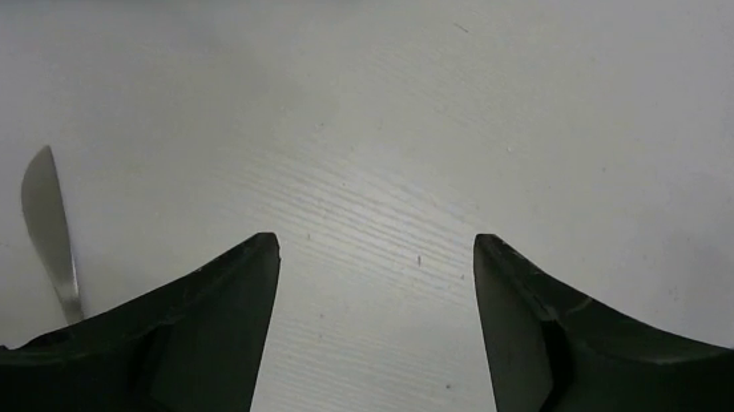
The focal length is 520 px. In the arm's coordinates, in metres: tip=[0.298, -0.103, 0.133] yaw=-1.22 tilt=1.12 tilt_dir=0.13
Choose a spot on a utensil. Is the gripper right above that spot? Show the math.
Utensil: pixel (44, 213)
Going straight down, the gripper lands at: (290, 261)
Error right in the picture ~ -0.108 m
Error up in the picture ~ 0.020 m
Picture right, in the arm's axes = (cos(yaw), sin(yaw)) = (cos(-1.22), sin(-1.22)) = (0.344, -0.939)
Picture up, in the arm's axes = (-sin(yaw), cos(yaw)) = (0.939, 0.344)
Move = error right * picture right + error up * picture up = -0.108 * (0.344, -0.939) + 0.020 * (0.939, 0.344) = (-0.018, 0.108) m
Target = tip + move = (0.298, -0.103) + (-0.018, 0.108) = (0.280, 0.005) m
Length of the move = sqrt((-0.018)**2 + 0.108**2) = 0.109 m
Lined up (within 0.02 m)? 0.109 >= 0.02, so no
